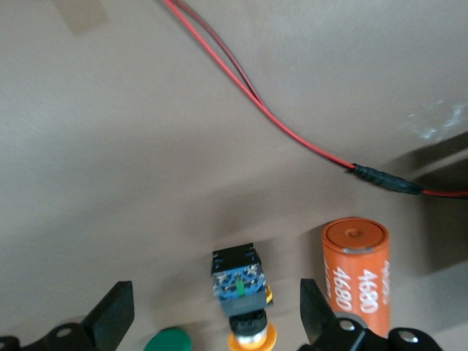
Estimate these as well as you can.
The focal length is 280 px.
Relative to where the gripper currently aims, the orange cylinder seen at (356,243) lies 9.2 cm right and 1.6 cm up.
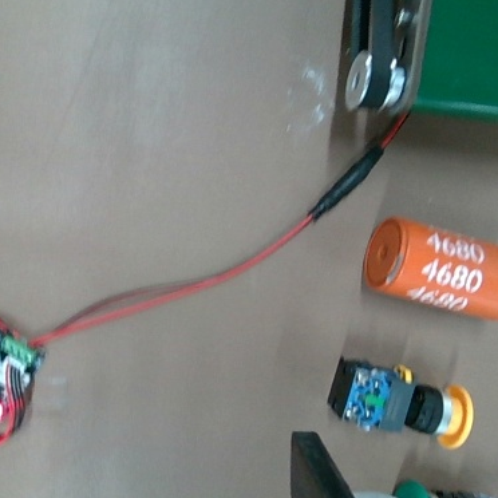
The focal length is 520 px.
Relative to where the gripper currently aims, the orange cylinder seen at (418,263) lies 14.6 cm right and 4.4 cm up.
